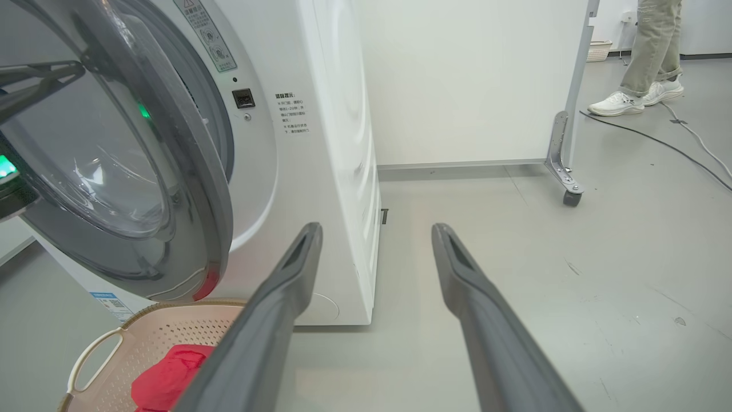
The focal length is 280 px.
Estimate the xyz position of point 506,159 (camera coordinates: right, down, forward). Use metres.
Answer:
(0.460, -0.146, 0.918)

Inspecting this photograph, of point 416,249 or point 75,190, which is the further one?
point 416,249

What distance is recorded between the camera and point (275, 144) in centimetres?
33.0

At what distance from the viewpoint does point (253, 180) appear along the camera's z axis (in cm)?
38.2

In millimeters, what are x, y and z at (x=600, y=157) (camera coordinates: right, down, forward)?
(854, -171, 1005)

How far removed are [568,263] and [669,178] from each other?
1.885 ft

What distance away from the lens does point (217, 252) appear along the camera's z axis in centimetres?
28.2

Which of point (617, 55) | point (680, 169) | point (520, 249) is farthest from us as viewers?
point (617, 55)

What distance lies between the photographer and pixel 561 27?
0.68 meters

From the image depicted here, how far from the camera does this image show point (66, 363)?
57.0 cm

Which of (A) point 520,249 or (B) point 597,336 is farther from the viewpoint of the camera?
(A) point 520,249

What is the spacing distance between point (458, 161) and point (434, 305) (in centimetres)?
53.0

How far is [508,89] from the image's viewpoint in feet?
2.59

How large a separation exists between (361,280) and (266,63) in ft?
1.12

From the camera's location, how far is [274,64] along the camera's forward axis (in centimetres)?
28.0

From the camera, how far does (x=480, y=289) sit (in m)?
0.07

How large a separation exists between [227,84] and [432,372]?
0.52 meters

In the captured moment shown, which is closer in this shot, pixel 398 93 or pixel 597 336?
pixel 597 336

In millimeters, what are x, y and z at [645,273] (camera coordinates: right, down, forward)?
(603, 148, 585)

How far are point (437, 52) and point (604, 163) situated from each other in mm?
729

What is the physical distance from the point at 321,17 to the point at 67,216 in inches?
17.92

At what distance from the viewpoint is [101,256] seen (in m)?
0.40

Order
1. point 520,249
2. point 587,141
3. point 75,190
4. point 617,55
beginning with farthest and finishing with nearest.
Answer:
point 617,55 → point 587,141 → point 520,249 → point 75,190
